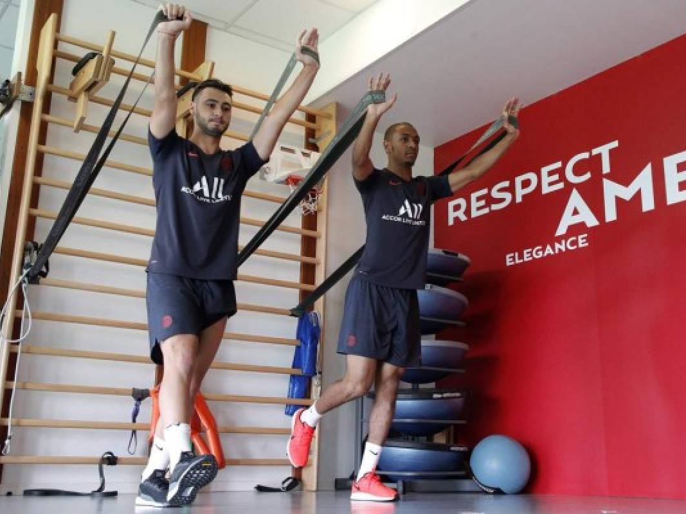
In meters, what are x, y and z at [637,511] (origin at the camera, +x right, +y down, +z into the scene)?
(1.08, 0.94, 2.83)

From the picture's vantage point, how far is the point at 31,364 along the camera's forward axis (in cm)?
383

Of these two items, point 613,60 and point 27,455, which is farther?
point 613,60

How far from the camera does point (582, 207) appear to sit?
14.6 feet

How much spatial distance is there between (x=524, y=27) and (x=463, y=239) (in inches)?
63.2

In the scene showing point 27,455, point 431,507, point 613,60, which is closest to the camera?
point 431,507

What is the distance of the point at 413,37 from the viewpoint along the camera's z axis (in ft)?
13.8

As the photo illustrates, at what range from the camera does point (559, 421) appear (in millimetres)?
4345

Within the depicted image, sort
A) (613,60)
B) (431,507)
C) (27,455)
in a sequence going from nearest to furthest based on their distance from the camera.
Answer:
(431,507)
(27,455)
(613,60)

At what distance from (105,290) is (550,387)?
2.54 meters

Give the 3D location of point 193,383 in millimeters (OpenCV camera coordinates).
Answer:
(-505, 426, 2573)

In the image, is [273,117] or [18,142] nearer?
[273,117]

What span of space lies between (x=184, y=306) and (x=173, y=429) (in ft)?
1.32

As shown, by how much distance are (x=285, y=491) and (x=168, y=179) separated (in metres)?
2.18

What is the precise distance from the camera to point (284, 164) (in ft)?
15.0

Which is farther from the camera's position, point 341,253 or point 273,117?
point 341,253

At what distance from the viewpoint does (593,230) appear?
4.36 meters

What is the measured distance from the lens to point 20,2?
4651mm

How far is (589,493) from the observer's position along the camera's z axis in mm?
4088

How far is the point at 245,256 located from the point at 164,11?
113cm

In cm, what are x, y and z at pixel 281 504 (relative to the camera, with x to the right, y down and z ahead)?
(-24, 97, 299)

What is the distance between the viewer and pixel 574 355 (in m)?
4.33

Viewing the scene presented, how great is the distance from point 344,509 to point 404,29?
273 cm
